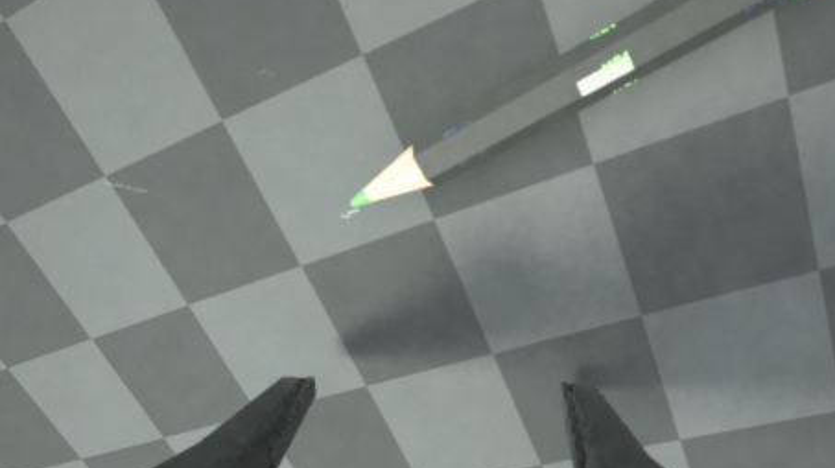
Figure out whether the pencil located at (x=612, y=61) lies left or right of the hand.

Right

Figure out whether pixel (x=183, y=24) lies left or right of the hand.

Left

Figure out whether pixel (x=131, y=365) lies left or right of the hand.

Left

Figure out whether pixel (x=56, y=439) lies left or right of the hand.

Left

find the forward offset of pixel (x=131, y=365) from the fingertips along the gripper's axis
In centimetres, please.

2.3 cm

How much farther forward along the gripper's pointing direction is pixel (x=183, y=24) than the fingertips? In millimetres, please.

12 mm

